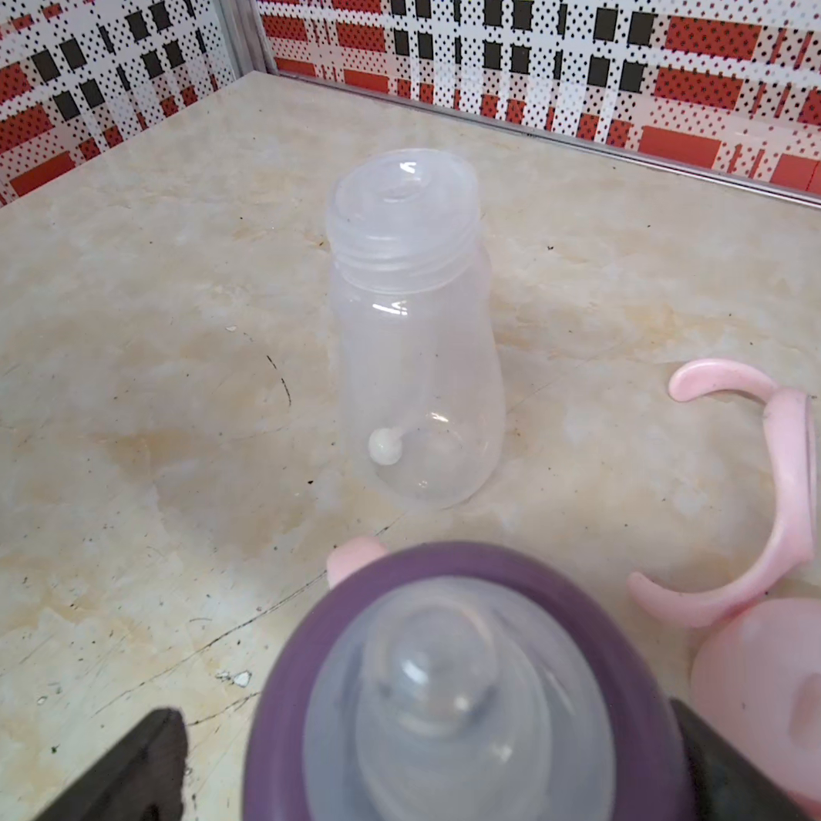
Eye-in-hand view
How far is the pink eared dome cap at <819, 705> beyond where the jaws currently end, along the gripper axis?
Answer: 5.1 cm
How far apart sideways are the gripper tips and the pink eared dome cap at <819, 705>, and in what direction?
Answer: 12.7 cm right
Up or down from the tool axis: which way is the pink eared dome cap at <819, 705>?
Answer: down
